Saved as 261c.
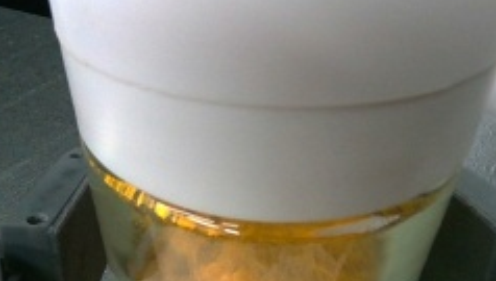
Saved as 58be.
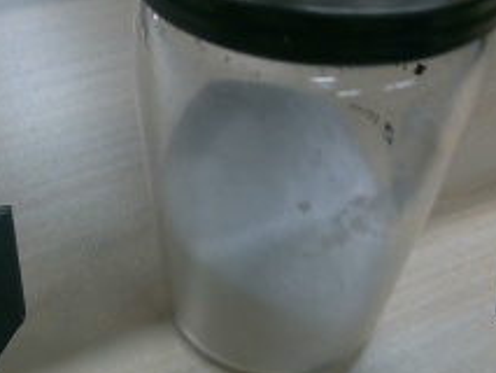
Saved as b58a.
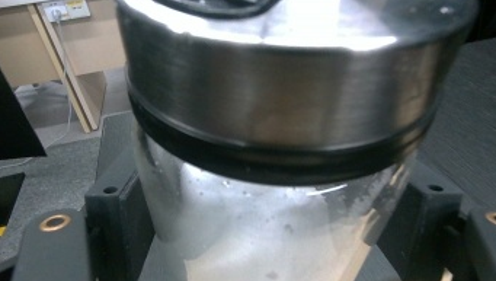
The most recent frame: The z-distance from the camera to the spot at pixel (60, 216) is 0.068 m.
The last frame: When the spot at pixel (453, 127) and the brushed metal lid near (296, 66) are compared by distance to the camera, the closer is the brushed metal lid near (296, 66).
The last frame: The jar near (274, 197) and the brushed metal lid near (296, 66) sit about 0.025 m from each other.
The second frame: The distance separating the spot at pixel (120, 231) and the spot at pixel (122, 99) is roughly 0.061 m.
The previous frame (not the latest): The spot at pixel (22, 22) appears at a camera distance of 0.212 m.
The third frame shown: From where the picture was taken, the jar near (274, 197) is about 0.059 m away.
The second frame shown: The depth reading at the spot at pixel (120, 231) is 0.137 m.
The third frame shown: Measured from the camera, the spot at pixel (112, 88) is 1.954 m away.
